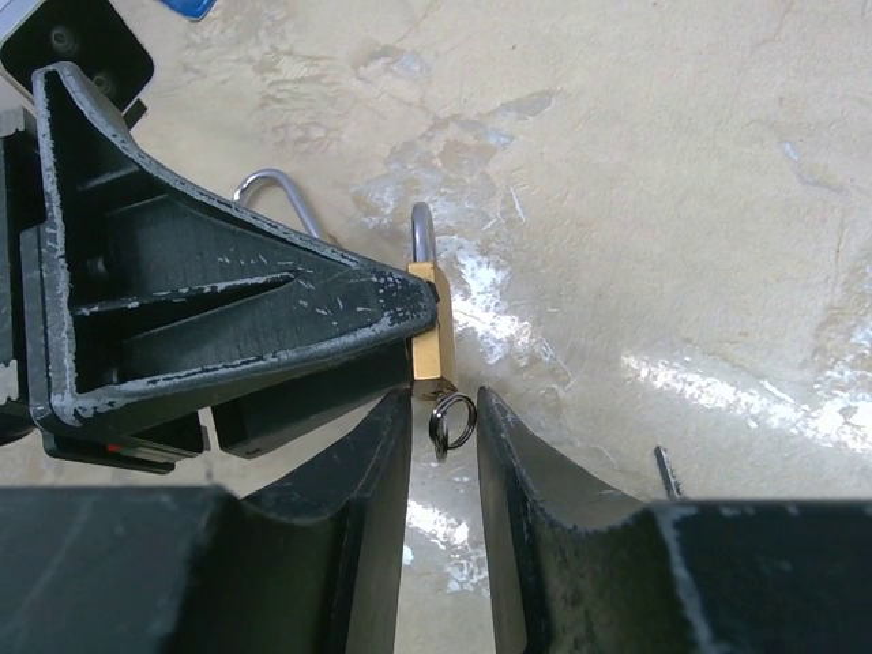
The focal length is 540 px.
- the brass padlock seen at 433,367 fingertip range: 23 millimeters
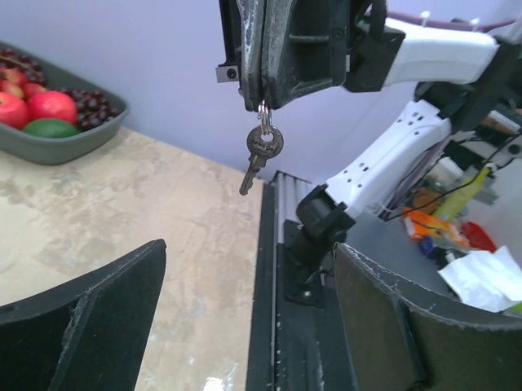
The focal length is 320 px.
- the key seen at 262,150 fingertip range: 48 millimeters
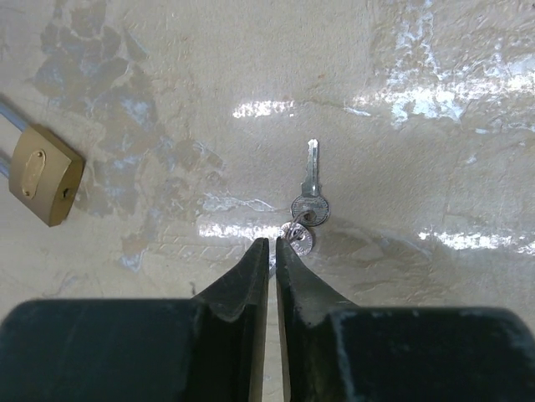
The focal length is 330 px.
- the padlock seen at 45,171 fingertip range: 170 millimeters
